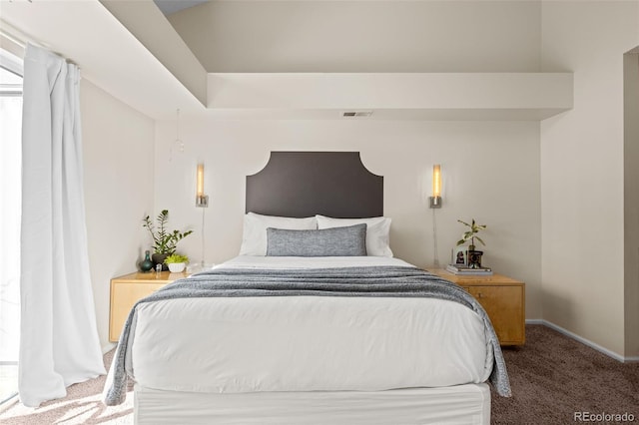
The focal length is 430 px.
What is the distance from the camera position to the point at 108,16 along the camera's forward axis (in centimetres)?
215

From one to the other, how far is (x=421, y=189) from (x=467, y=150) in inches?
24.0

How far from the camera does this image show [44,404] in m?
2.40

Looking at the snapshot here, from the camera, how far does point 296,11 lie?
170 inches

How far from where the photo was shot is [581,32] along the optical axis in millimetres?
3707

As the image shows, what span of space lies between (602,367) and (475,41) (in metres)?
3.13

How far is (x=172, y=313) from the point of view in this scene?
1.97 m

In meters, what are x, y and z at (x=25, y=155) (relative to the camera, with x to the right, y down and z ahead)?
(-1.65, -0.32, 2.40)

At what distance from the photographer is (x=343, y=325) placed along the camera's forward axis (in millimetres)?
1966

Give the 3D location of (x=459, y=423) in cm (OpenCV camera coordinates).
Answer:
(63, 95, 193)

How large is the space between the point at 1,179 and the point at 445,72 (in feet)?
12.4

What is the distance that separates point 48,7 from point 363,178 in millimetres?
2938

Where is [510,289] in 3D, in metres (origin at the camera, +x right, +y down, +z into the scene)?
(1.57, 0.63, 3.51)

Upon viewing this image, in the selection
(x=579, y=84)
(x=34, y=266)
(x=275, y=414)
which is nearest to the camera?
(x=275, y=414)

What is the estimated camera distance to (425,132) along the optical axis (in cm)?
434

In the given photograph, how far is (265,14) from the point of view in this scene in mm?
4312

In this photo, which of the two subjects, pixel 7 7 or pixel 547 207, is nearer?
pixel 7 7

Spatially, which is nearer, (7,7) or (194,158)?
(7,7)

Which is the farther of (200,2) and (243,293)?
(200,2)

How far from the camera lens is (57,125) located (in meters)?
2.62

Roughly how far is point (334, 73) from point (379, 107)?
0.52 meters

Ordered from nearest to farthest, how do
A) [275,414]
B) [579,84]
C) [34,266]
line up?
[275,414]
[34,266]
[579,84]

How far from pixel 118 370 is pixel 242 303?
0.63m
